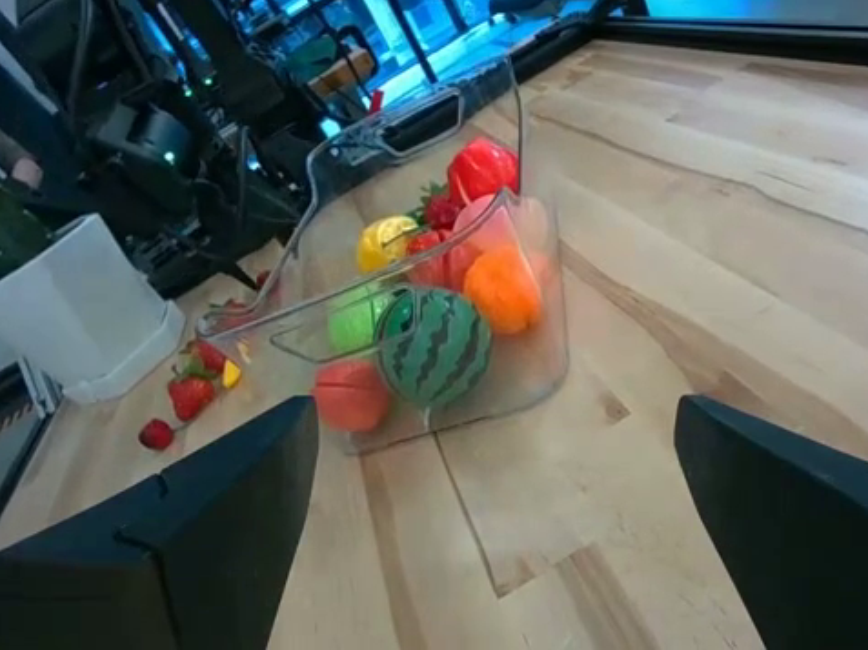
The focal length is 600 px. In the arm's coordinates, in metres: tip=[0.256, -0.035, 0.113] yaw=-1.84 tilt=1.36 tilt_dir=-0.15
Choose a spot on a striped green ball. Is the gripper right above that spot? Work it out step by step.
Striped green ball: pixel (434, 352)
Going straight down, the gripper lands: below the picture
Gap right in the picture: about -0.065 m
Gap up in the picture: about 0.150 m
Picture right, in the arm's axes = (cos(yaw), sin(yaw)) = (cos(-1.84), sin(-1.84)) = (-0.266, -0.964)
Picture up, in the arm's axes = (-sin(yaw), cos(yaw)) = (0.964, -0.266)
Move = gap right * picture right + gap up * picture up = -0.065 * (-0.266, -0.964) + 0.150 * (0.964, -0.266) = (0.162, 0.023) m
New position = tip + move = (0.256, -0.035) + (0.162, 0.023) = (0.418, -0.012) m
Length of the move = sqrt(0.162^2 + 0.023^2) = 0.164 m
Lined up (within 0.02 m)? 0.164 >= 0.02, so no
